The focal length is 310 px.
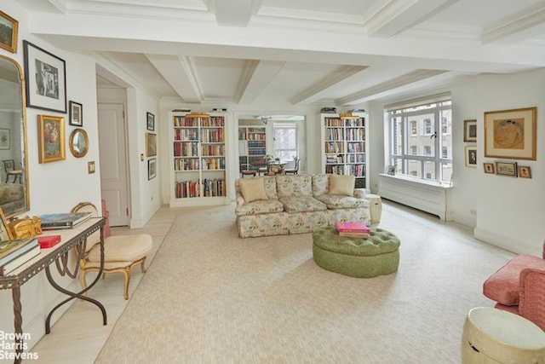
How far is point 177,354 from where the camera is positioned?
2088 millimetres

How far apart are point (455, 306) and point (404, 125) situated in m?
5.07

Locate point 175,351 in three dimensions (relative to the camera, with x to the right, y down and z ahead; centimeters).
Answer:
(-66, 117, 212)

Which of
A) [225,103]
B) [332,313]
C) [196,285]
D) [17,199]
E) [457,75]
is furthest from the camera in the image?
[225,103]

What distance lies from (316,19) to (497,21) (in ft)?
5.81

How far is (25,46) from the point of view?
225 centimetres

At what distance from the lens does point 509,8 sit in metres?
2.69

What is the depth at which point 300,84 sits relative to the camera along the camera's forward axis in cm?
602

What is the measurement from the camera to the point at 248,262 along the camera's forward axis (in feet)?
12.3

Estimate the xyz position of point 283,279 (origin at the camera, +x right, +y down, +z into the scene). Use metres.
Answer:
(0.11, 1.02, 3.24)

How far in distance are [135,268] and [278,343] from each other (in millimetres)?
2228

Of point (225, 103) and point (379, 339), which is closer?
point (379, 339)

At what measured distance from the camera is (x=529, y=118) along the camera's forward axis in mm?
3666

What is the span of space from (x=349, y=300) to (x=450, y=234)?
9.15ft

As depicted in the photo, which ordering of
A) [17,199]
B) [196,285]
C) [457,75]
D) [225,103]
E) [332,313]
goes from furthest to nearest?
[225,103] → [457,75] → [196,285] → [332,313] → [17,199]

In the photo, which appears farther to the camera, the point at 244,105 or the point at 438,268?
the point at 244,105

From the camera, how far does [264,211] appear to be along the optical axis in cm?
476

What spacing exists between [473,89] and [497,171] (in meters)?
1.58

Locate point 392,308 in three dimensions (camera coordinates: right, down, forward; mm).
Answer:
(1030, 1077, 2629)

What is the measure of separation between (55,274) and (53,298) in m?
0.20

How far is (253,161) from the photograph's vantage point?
11.5 m

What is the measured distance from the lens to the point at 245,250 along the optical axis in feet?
13.7

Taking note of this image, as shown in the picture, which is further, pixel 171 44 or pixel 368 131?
pixel 368 131
